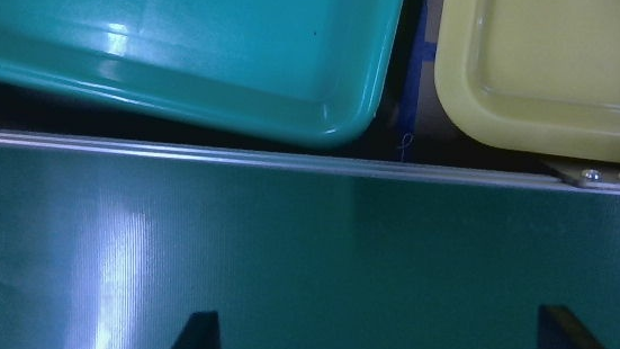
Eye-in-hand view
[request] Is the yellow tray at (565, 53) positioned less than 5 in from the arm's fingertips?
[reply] No
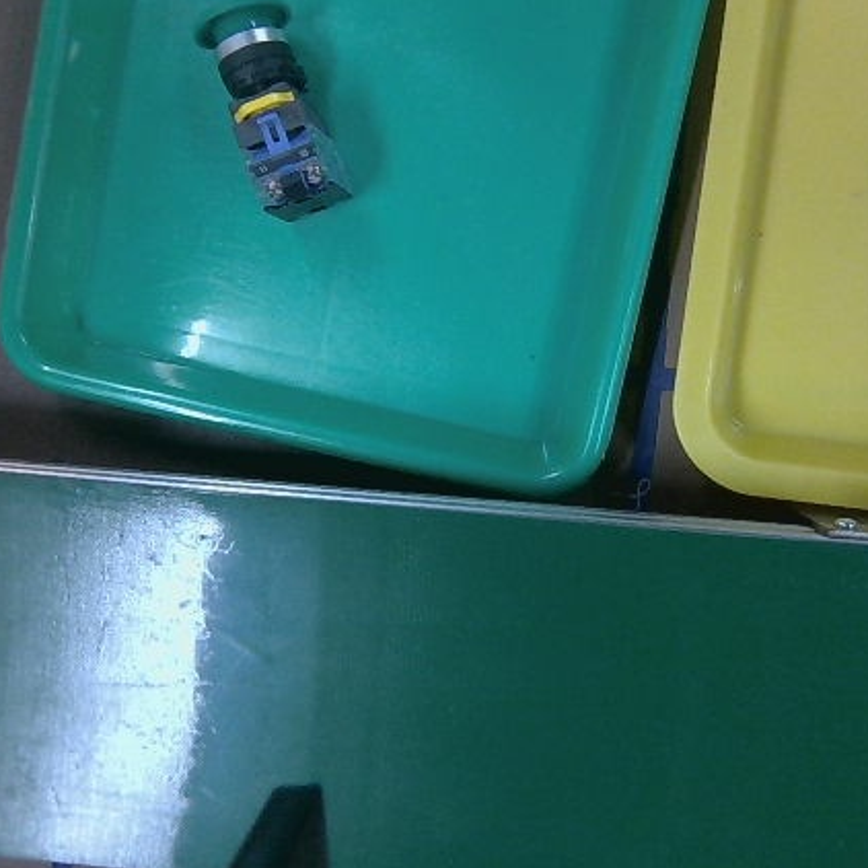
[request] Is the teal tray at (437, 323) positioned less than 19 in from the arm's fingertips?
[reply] Yes
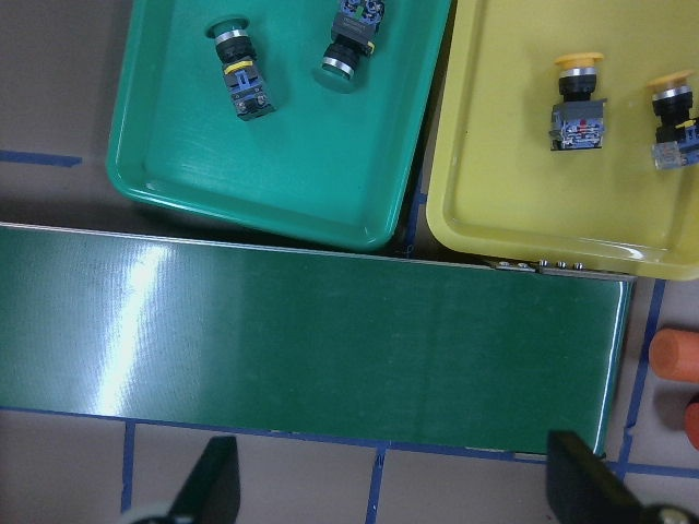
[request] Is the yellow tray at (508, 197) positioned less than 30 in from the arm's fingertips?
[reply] Yes
